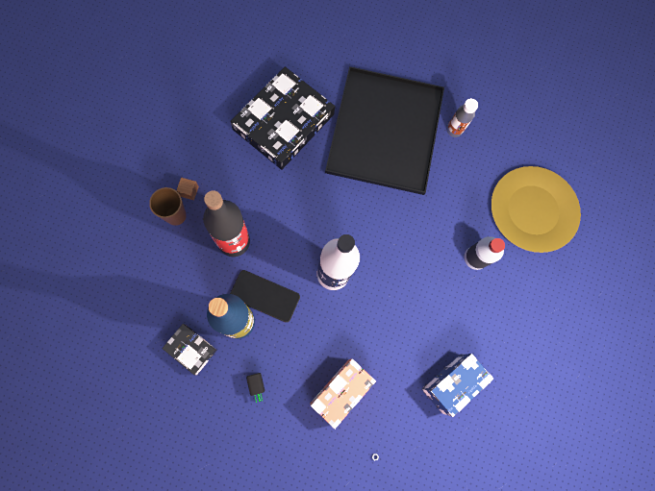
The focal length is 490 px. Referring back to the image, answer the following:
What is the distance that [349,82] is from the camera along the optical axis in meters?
1.255

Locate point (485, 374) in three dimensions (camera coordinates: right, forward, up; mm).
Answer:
(329, 1024, -269)

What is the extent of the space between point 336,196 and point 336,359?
1.268 ft

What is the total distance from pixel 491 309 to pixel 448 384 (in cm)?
22.7

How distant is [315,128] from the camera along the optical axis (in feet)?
3.884

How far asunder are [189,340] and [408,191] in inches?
24.35

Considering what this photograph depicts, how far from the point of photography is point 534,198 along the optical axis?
1.209 m

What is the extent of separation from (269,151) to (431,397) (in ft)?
2.179

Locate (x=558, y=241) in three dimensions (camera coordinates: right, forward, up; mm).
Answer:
(548, 1176, 9)

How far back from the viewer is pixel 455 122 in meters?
1.185

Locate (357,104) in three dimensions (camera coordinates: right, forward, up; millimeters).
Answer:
(75, 1241, 358)

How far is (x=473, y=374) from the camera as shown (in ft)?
3.356

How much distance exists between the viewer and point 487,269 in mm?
1162

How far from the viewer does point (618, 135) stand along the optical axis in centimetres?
127.0

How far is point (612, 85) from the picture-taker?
4.279 feet

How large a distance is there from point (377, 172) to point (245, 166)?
0.323 m

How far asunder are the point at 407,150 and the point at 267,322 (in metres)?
0.543

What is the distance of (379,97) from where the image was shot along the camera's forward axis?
49.19 inches
